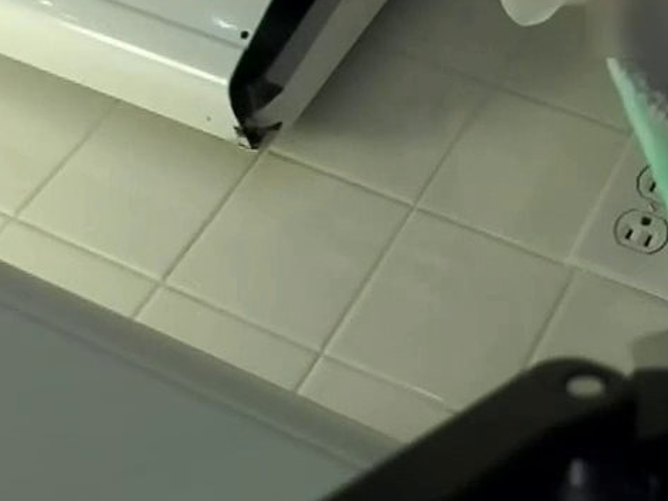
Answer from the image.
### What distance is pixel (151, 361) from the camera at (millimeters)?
approx. 275 mm

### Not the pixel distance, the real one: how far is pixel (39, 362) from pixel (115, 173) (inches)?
approx. 17.7 in

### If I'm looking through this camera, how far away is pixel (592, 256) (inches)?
approx. 24.3 in

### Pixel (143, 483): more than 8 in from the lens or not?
yes

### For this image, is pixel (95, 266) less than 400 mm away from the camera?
no

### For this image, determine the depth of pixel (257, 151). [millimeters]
approx. 705 mm

